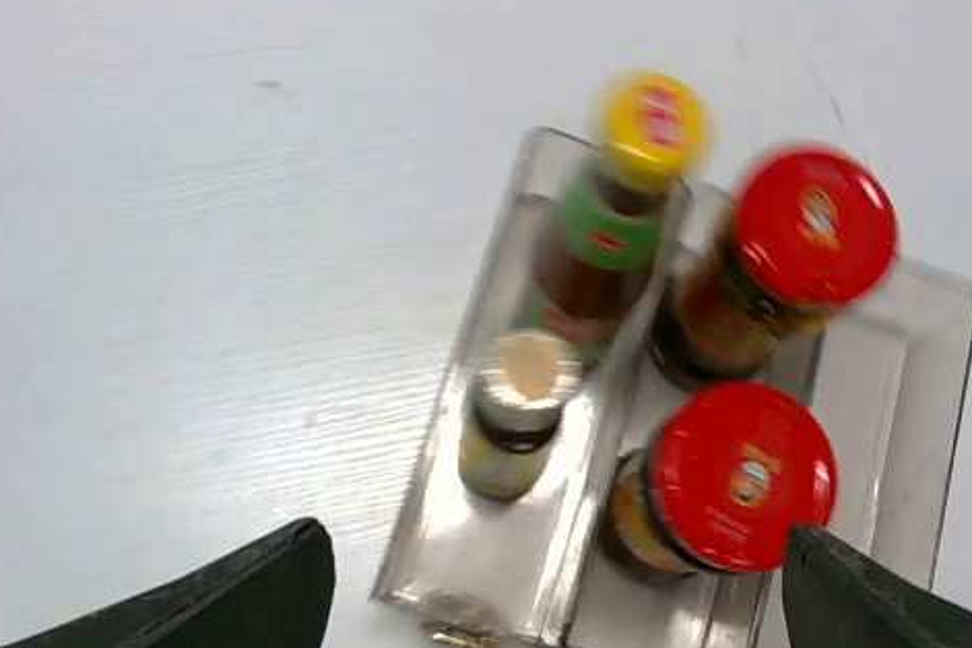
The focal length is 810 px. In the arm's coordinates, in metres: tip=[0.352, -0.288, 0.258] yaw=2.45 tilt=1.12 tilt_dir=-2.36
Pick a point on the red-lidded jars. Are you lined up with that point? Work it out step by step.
Red-lidded jars: pixel (737, 473)
Going straight down, the gripper lands at: (466, 594)
Offset right in the picture ≈ 0.082 m
Offset up in the picture ≈ 0.037 m
Picture right, in the arm's axes = (cos(yaw), sin(yaw)) = (cos(2.45), sin(2.45)) = (-0.770, 0.638)
Picture up, in the arm's axes = (-sin(yaw), cos(yaw)) = (-0.638, -0.770)
Move = offset right × picture right + offset up × picture up = 0.082 × (-0.770, 0.638) + 0.037 × (-0.638, -0.770) = (-0.087, 0.024) m
New position = tip + move = (0.352, -0.288) + (-0.087, 0.024) = (0.265, -0.264) m
Distance to move = √((-0.087)² + 0.024²) = 0.090 m
Lined up (within 0.02 m)? 0.090 ≥ 0.02, so no
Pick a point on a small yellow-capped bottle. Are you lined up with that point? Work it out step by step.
Small yellow-capped bottle: pixel (519, 409)
Going straight down, the gripper lands at: (466, 594)
Offset right in the picture ≈ 0.004 m
Offset up in the picture ≈ 0.051 m
Picture right, in the arm's axes = (cos(yaw), sin(yaw)) = (cos(2.45), sin(2.45)) = (-0.770, 0.638)
Picture up, in the arm's axes = (-sin(yaw), cos(yaw)) = (-0.638, -0.770)
Move = offset right × picture right + offset up × picture up = 0.004 × (-0.770, 0.638) + 0.051 × (-0.638, -0.770) = (-0.036, -0.037) m
New position = tip + move = (0.352, -0.288) + (-0.036, -0.037) = (0.316, -0.325) m
Distance to move = √((-0.036)² + (-0.037)²) = 0.052 m
Lined up (within 0.02 m)? 0.052 ≥ 0.02, so no
